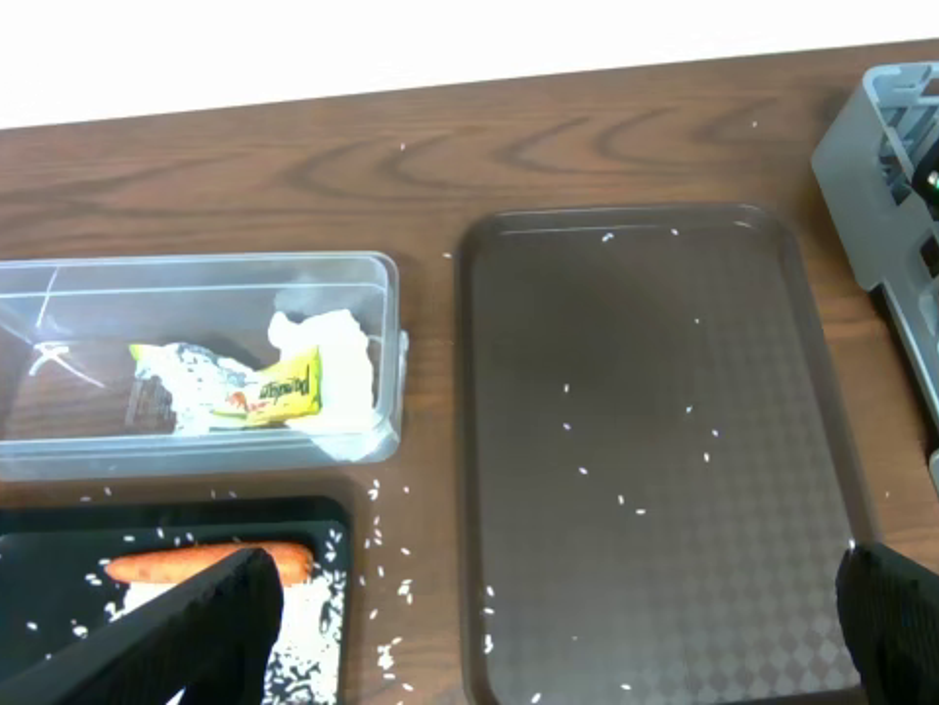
how much further forward from the gripper tips to the carrot seen at (163, 566)
Measure in millimetres. -> 241 millimeters
Please report the left/right offset of the carrot seen at (163, 566) from the gripper. Measure in millimetres. -> Left 265 millimeters
